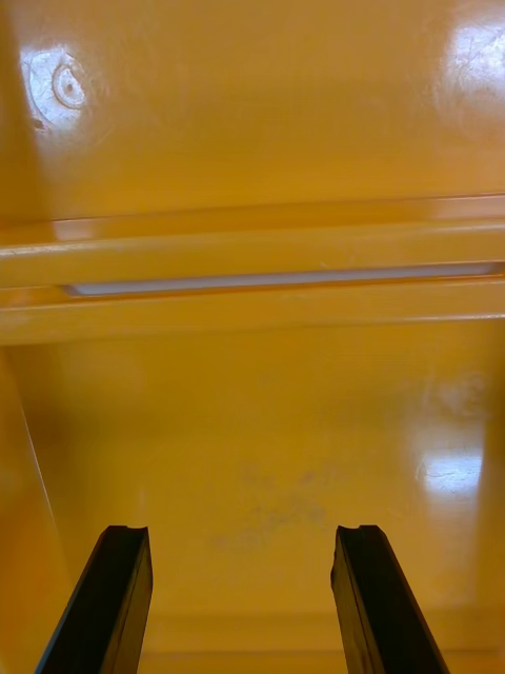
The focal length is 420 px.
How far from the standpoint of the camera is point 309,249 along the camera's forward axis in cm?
14.0

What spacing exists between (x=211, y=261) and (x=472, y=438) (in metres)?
0.191

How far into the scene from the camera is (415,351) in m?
0.220

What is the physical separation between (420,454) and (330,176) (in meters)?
0.164

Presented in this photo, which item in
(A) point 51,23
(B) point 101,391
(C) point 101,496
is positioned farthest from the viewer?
(C) point 101,496

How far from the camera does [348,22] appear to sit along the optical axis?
0.171m

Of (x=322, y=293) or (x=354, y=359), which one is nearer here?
(x=322, y=293)

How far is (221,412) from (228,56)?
0.566 feet

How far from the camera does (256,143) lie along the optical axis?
188 mm

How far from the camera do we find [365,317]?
147 millimetres

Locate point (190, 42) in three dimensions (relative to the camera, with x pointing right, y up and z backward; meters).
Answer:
(-0.022, 0.125, -0.175)

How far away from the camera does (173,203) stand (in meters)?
0.197

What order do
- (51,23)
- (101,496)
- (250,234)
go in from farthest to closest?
(101,496) > (51,23) > (250,234)

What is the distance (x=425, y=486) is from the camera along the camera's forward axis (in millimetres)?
249

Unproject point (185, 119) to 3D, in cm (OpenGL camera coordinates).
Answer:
(-2.6, 9.7, -18.5)

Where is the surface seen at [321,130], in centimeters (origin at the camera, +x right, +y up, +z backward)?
(3.5, 9.3, -18.5)

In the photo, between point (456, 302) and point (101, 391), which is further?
point (101, 391)

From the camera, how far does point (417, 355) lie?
0.725ft

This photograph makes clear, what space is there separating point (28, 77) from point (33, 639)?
29.7 cm

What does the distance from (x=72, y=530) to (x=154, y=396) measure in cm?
11.5

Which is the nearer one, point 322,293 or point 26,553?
point 322,293

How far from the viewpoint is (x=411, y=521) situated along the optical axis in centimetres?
25.8

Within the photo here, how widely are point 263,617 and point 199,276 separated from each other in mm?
263
